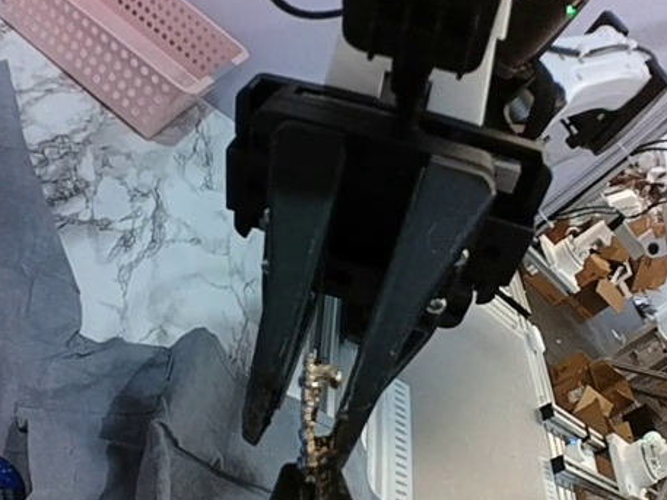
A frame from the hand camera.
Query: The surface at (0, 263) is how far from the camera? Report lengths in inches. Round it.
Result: Roughly 12 inches.
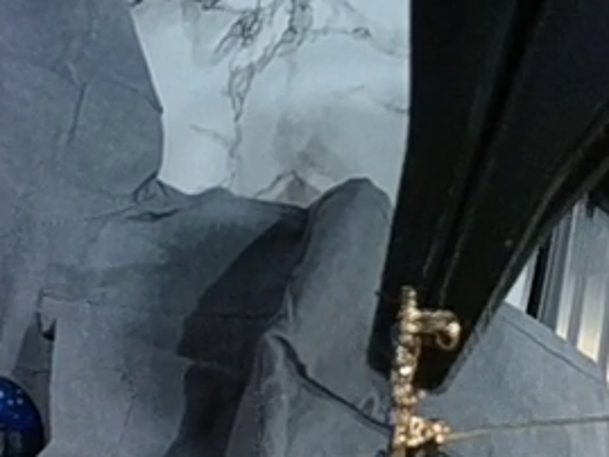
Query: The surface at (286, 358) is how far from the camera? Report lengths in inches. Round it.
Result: Roughly 12 inches.
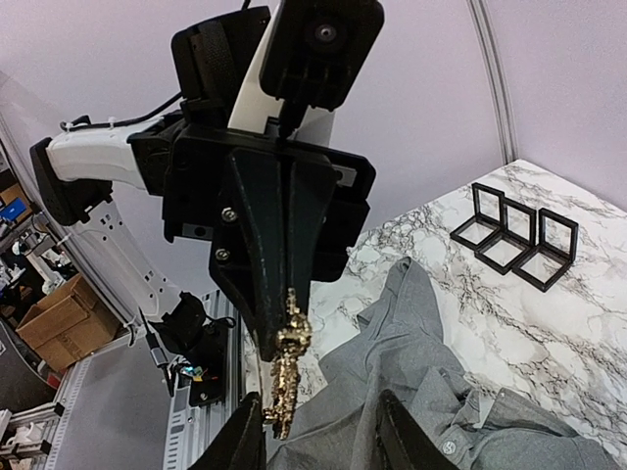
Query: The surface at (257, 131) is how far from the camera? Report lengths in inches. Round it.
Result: Roughly 6 inches.
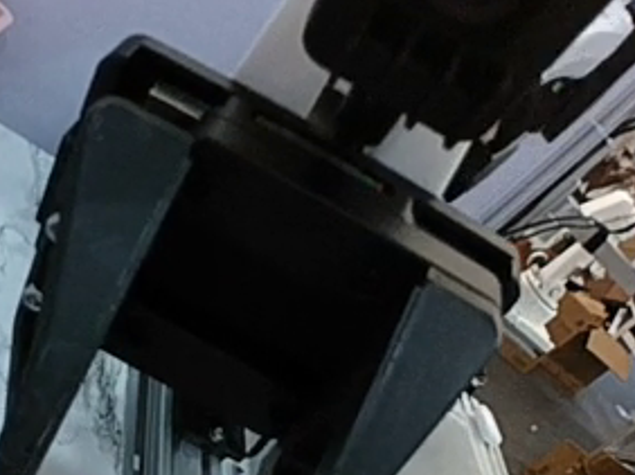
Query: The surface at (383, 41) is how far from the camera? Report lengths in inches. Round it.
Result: Roughly 5 inches.
